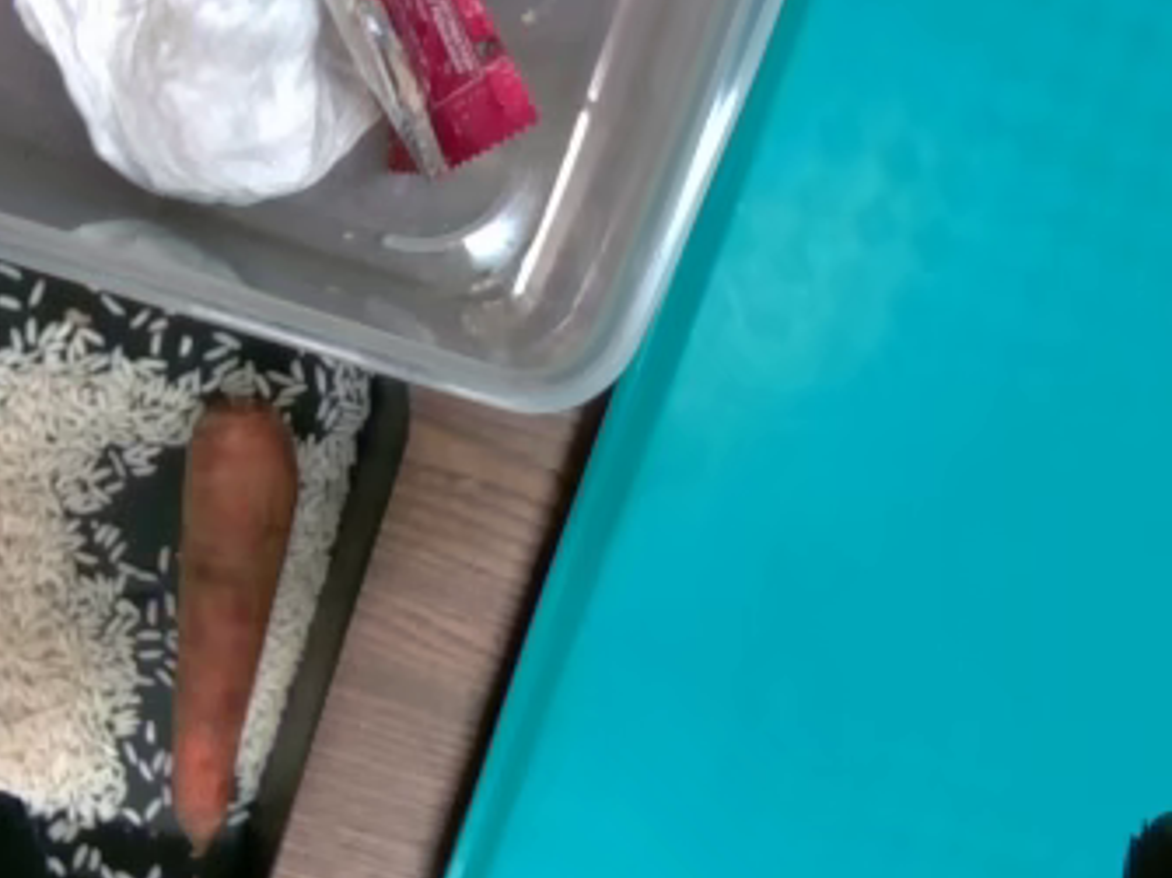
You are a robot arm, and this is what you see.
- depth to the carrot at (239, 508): 27 cm
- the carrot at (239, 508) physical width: 2 cm
